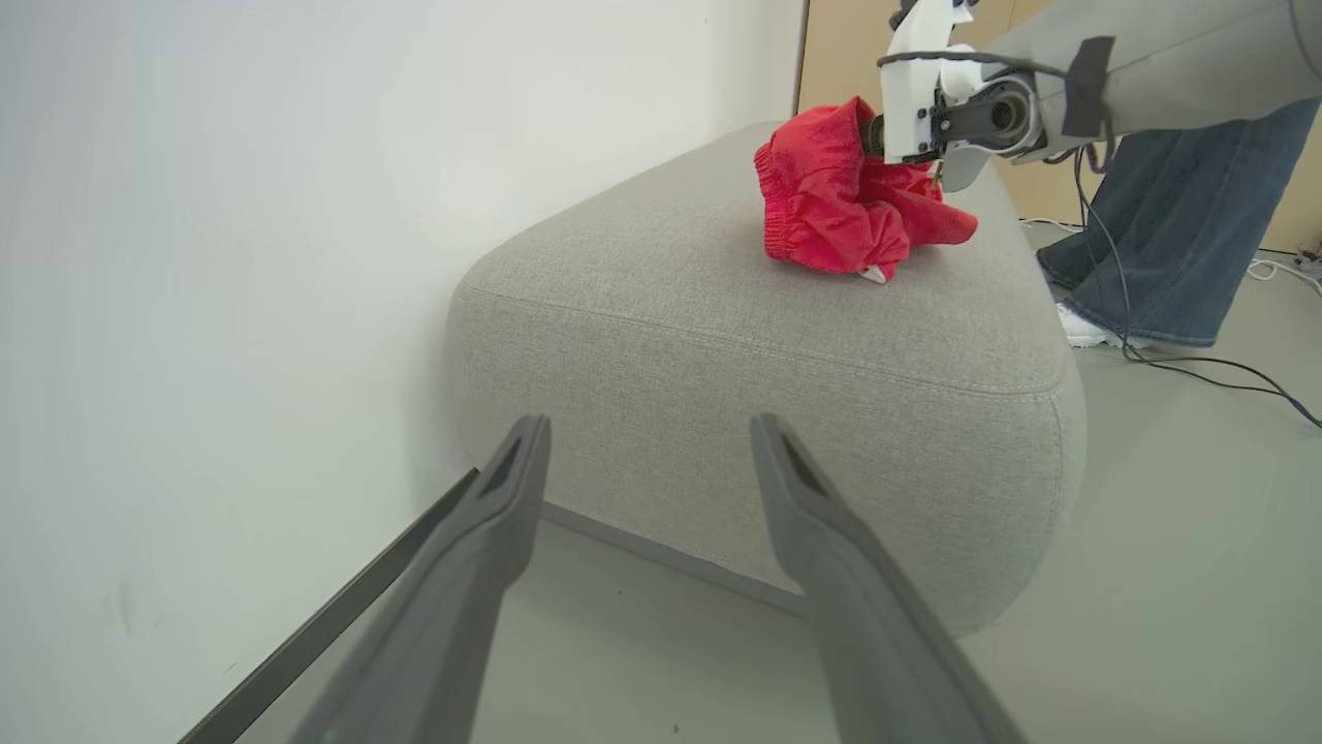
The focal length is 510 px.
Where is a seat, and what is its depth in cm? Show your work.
Position in the image: (723, 341)
Edge pixels: (454, 293), (1086, 425)
Span in the image = √((1086 - 454)² + (425 - 293)²) = 646 px
True span ≈ 52.2 cm
Distance from the camera = focal length × true span / span in the image = 510 × 52.2 / 646 = 41.2 cm
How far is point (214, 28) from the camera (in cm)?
31.5
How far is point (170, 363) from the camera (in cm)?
34.3
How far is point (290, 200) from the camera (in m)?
0.389
